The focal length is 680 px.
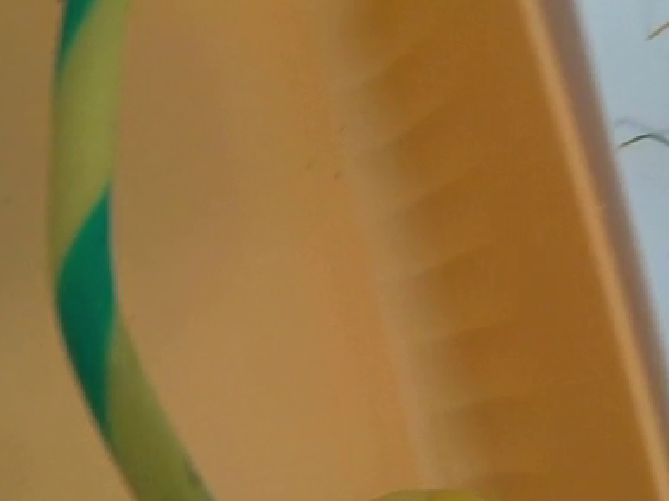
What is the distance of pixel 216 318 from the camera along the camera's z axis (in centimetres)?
18.5

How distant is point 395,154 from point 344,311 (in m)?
0.05

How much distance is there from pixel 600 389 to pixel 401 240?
7.6cm

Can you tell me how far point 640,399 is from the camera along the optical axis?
0.511 feet

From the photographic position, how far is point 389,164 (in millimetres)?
214

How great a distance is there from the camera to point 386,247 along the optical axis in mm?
211

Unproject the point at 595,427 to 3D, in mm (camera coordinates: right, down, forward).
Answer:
(66, 45, 164)

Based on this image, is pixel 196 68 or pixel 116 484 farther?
pixel 196 68

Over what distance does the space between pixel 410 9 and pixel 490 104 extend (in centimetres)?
4.2

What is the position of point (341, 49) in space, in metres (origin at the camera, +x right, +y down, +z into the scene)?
(0.003, -0.064, 0.220)

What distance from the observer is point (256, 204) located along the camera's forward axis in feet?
0.65

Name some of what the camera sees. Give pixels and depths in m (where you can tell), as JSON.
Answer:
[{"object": "striped green-yellow cable", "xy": [89, 292]}, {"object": "orange tray", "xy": [426, 204], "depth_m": 0.207}]

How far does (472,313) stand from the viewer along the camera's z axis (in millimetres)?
195

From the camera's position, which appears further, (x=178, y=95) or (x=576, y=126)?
(x=178, y=95)

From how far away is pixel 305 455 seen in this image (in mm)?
187

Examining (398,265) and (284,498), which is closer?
(284,498)

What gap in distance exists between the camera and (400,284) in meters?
0.21

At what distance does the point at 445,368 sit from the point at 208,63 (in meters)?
0.11
